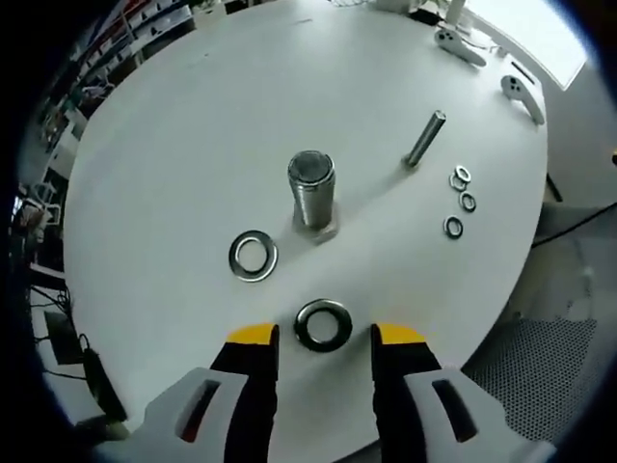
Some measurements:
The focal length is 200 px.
<question>Give the depth of the spot at (x=476, y=198) relative to the camera. Tell me briefly.</question>
<answer>The z-distance from the camera to the spot at (x=476, y=198) is 0.147 metres.</answer>
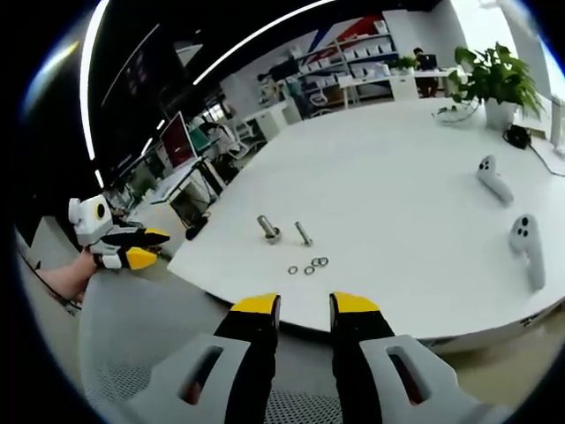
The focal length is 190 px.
<question>Give the depth of the spot at (x=411, y=153) relative to the camera. Tell me briefly.</question>
<answer>The z-distance from the camera to the spot at (x=411, y=153) is 0.442 metres.</answer>
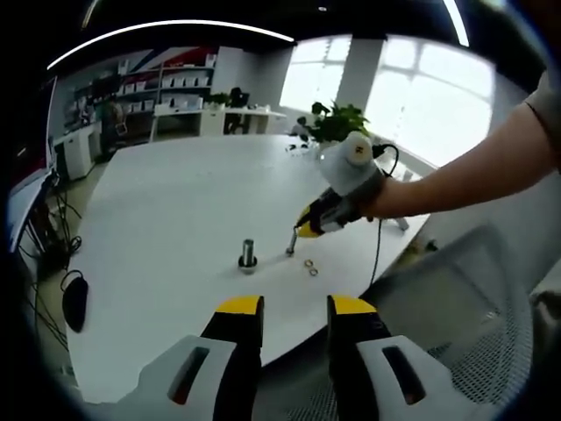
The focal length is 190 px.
<question>Give the depth of the spot at (x=177, y=83) relative to the camera. Tell me briefly.</question>
<answer>The z-distance from the camera to the spot at (x=177, y=83) is 3.212 metres.</answer>
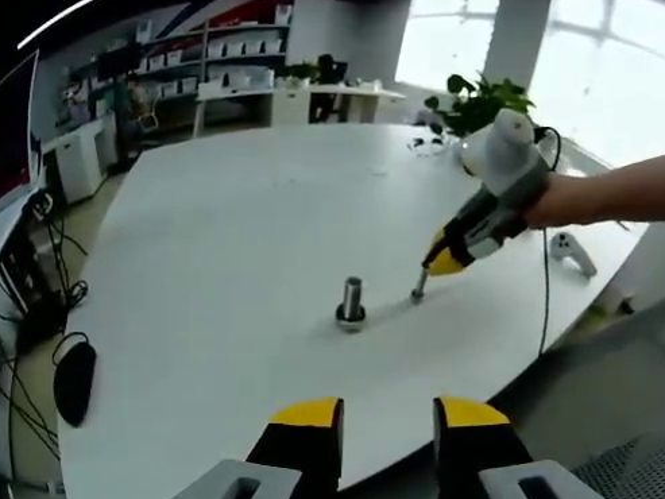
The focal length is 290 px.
<question>Give the depth of the spot at (x=577, y=140) relative to the camera. Tell me briefly.</question>
<answer>The z-distance from the camera to the spot at (x=577, y=140) is 1.738 metres.</answer>
